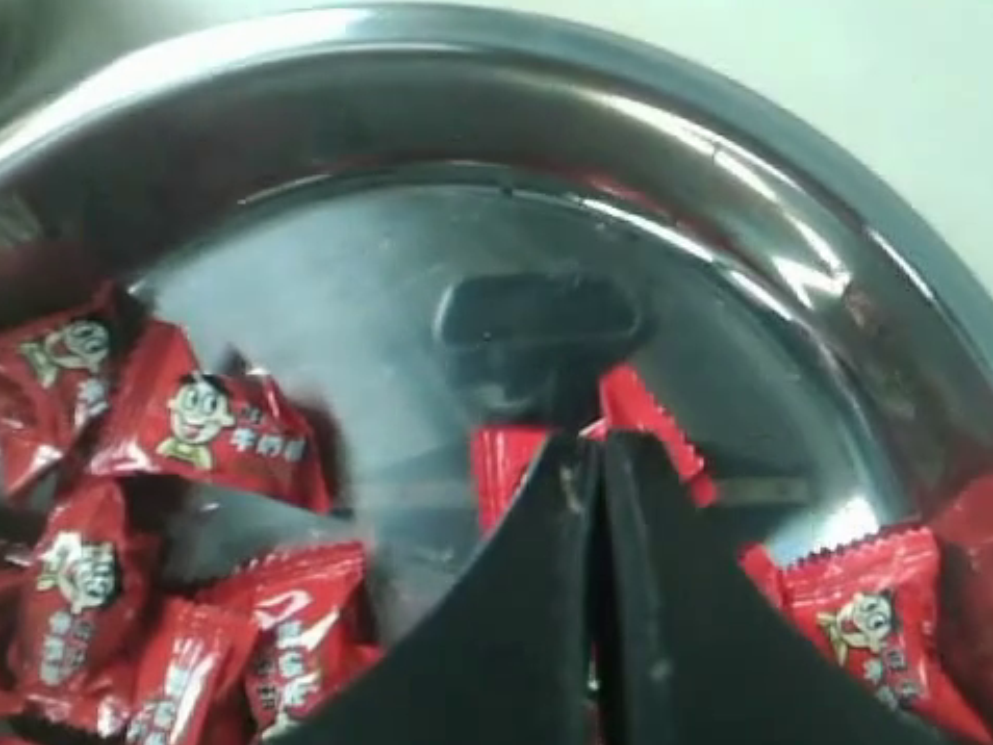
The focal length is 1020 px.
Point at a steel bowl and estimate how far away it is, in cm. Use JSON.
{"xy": [294, 175], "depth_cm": 19.5}
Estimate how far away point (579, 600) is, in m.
0.08
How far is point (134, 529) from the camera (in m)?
0.18
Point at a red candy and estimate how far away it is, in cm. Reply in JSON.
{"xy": [184, 421], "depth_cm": 17.7}
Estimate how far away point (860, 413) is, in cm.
19.5
